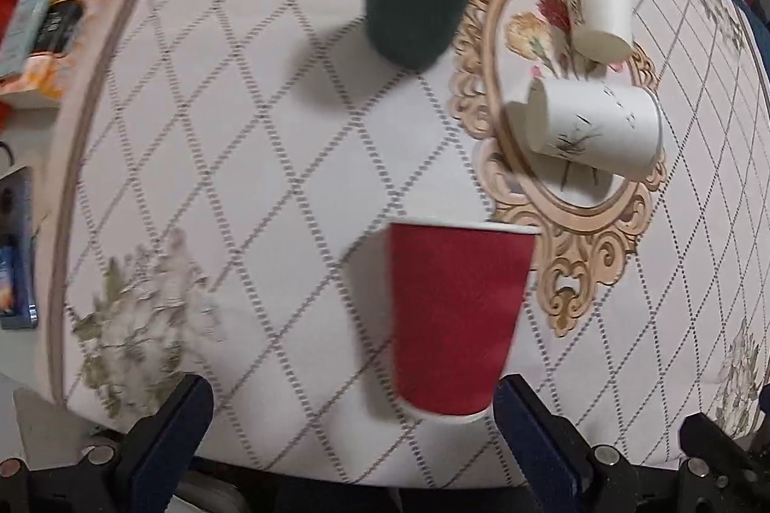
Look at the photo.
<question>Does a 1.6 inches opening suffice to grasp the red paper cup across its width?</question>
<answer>No</answer>
